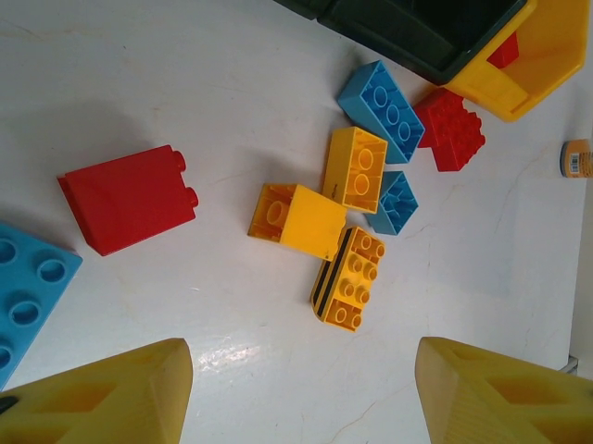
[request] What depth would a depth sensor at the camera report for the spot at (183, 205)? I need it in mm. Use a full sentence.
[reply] The spot at (183, 205) is at a depth of 148 mm.
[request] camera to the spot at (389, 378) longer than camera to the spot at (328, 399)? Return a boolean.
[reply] true
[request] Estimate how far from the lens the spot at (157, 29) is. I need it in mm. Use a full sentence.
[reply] The z-distance from the camera to the spot at (157, 29) is 165 mm.
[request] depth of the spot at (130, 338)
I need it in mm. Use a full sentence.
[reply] The distance from the camera to the spot at (130, 338) is 169 mm.
